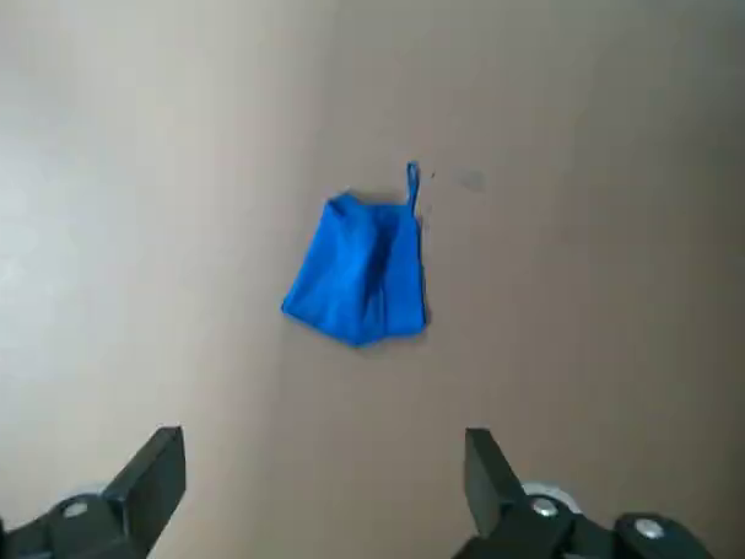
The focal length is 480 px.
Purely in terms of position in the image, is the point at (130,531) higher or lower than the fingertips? Lower
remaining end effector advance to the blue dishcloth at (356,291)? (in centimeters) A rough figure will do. Approximately 37 cm
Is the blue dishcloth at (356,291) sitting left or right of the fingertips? Right
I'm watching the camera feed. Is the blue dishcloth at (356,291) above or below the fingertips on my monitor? Above
